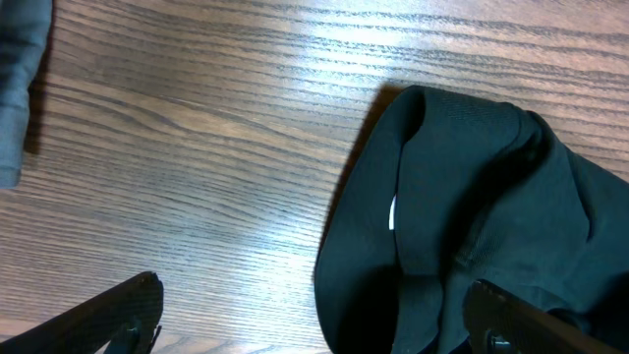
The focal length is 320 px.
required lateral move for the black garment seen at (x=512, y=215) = right
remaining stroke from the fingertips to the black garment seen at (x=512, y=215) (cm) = 9.5
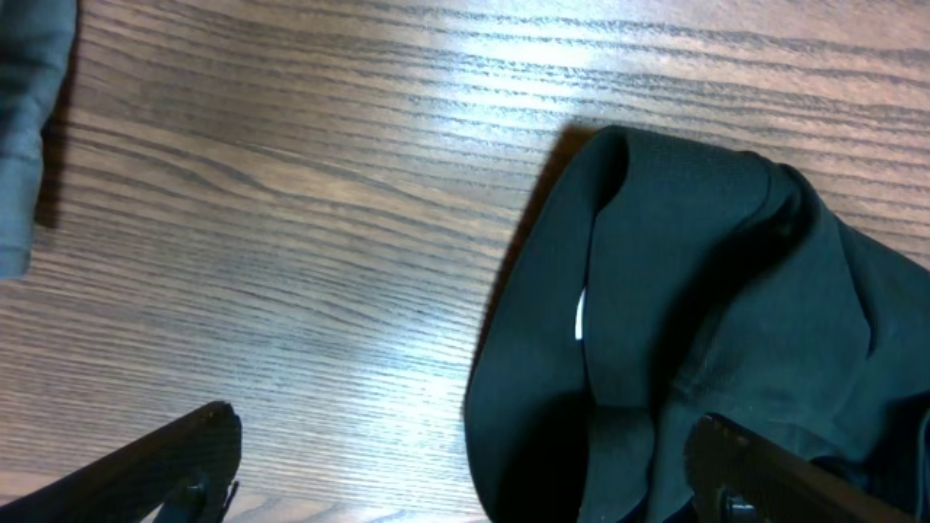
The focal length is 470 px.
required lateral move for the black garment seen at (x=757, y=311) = right
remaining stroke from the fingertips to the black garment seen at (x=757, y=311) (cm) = 9.2
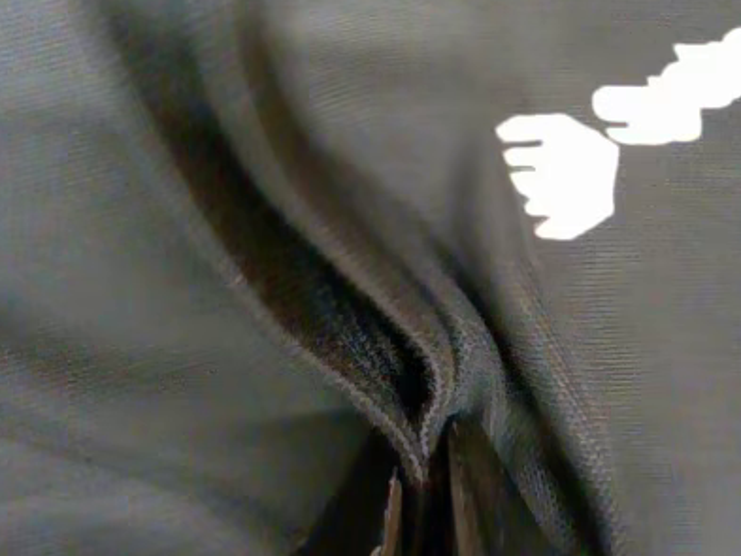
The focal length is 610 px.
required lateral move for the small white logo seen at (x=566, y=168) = right
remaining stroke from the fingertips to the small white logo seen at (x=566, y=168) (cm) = 3.7
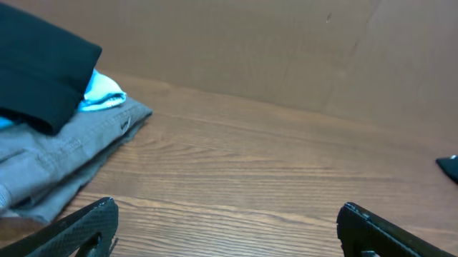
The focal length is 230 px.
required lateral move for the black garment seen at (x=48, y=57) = left
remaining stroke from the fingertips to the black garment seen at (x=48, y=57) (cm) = 22.2
